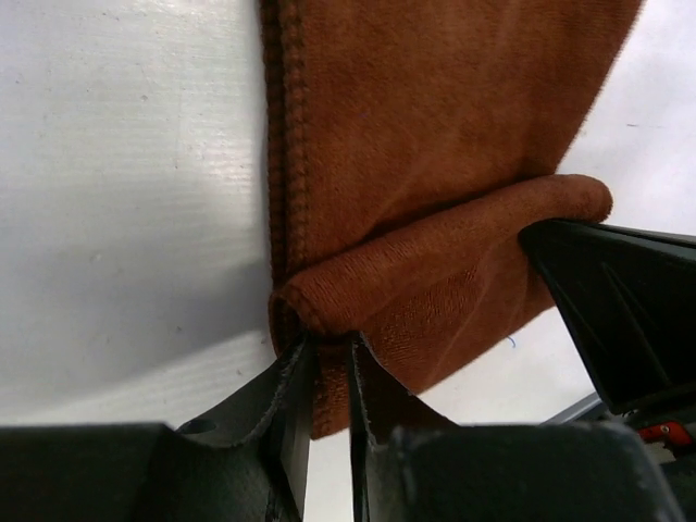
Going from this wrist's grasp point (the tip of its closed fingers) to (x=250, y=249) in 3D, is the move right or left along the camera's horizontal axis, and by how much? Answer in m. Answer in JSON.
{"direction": "left", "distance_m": 0.026}

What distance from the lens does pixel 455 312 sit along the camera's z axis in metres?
0.173

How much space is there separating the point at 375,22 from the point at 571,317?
12.9 cm

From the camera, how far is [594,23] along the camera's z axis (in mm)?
158

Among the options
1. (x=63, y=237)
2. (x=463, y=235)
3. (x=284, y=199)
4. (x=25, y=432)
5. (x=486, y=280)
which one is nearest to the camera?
(x=25, y=432)

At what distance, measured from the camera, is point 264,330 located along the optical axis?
15.7 cm

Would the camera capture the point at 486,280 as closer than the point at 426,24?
No

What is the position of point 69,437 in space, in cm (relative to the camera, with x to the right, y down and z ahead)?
(-2.3, 1.4, 3.3)

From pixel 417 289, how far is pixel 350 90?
74mm

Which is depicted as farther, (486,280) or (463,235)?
(486,280)

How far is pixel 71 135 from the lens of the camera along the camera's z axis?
97mm

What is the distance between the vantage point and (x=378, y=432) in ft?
0.222

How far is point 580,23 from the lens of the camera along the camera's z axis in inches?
6.16

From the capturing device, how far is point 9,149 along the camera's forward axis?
9.3 centimetres

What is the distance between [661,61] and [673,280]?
0.149m

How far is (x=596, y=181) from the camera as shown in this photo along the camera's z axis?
0.627 feet

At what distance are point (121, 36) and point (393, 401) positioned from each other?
0.099 meters

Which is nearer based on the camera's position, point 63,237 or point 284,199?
point 63,237

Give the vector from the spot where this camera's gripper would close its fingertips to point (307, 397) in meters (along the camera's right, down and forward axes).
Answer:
(-0.005, 0.011, -0.034)

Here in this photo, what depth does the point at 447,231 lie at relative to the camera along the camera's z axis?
0.158m

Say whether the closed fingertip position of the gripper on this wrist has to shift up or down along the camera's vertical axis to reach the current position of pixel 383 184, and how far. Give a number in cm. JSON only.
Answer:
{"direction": "up", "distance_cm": 5.1}

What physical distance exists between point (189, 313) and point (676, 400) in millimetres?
161

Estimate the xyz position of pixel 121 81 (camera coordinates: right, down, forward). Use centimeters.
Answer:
(-5.5, -4.3, 9.8)

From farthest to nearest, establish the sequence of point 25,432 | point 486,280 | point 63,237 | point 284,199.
point 486,280, point 284,199, point 63,237, point 25,432

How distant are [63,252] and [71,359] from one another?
3.4cm

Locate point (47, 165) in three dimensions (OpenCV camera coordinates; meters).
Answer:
(-0.072, -0.023, 0.098)

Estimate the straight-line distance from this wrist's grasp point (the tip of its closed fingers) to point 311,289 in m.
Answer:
0.025
